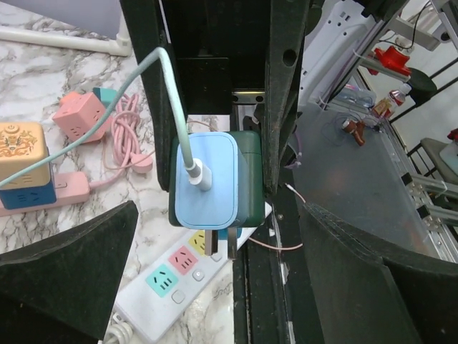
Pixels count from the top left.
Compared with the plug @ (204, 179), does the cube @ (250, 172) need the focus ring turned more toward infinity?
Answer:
yes
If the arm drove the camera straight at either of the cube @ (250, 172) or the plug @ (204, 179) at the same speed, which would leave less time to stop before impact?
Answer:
the plug
